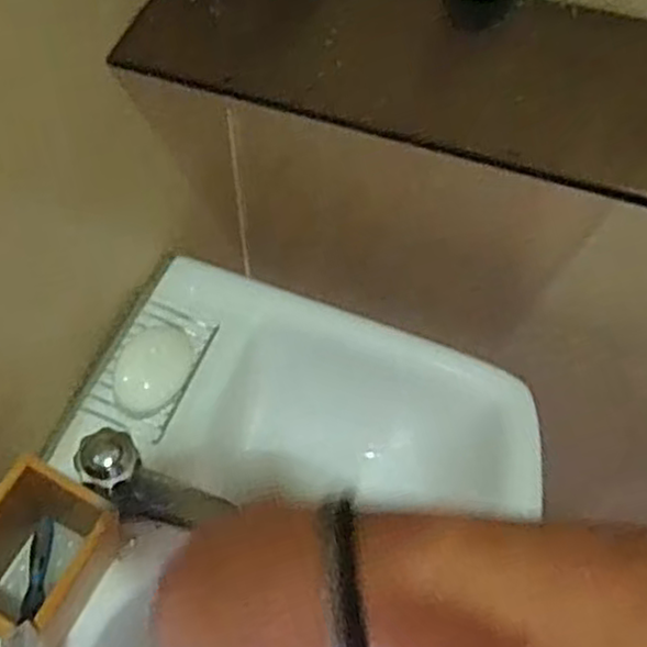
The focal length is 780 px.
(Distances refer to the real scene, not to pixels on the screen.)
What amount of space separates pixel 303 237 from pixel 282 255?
0.146 feet

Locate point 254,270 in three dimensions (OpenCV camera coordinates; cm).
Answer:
(-8.0, -6.1, 89.5)

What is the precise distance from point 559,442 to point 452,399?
338mm

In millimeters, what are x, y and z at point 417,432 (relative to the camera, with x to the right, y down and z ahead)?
(78, 90, 658)

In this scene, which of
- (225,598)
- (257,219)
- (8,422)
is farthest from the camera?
(257,219)

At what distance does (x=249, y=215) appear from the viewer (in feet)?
2.69

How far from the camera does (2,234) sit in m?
0.55

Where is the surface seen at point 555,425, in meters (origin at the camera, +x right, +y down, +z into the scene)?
(0.267, 0.117, 0.920)

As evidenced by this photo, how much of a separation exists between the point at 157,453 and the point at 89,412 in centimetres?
6.3

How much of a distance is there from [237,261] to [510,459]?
0.41 meters

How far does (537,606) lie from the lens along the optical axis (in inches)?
11.62

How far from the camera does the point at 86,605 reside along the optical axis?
0.54 meters

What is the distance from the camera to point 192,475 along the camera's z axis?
60.9 centimetres

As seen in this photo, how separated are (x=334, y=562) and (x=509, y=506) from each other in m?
0.36

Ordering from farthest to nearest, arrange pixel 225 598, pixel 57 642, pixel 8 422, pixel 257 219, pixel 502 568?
pixel 257 219 → pixel 225 598 → pixel 8 422 → pixel 57 642 → pixel 502 568

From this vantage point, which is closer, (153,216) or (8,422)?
(8,422)

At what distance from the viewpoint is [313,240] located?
823 millimetres

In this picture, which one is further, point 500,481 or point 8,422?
point 500,481

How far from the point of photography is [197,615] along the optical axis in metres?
0.62

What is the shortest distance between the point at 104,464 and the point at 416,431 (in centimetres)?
26.1

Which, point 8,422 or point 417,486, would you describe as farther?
point 417,486

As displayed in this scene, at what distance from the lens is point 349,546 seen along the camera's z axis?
0.972 feet

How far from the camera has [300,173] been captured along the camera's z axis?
29.32 inches
